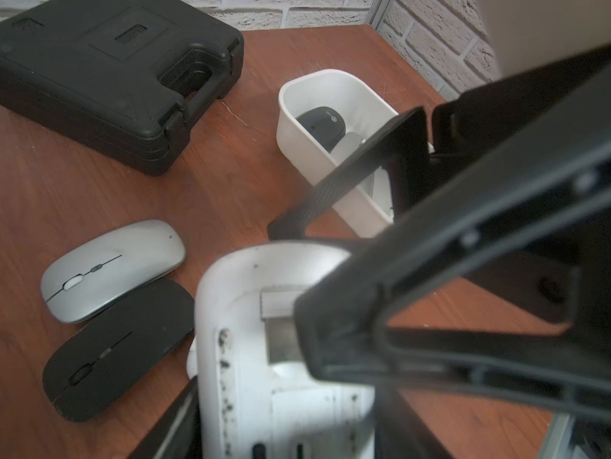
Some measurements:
Query: Say the depth of the point at (172, 223). Write numbers in words.
Result: Twenty-seven centimetres
Query: What distance is there between the point at (160, 139) and the point at (215, 425)? Write numbers in words.
Result: Twenty-six centimetres
Query: Tell me how far it is between the point at (274, 78) and the point at (165, 425). Write numbers in words.
Result: Forty-eight centimetres
Query: Say how far the point at (339, 105) is from the point at (237, 302). Write numbers in words.
Result: Forty-one centimetres
Query: If I'm looking through this camera, how far away is the point at (339, 105)? Write numbers in words.
Result: Forty-one centimetres
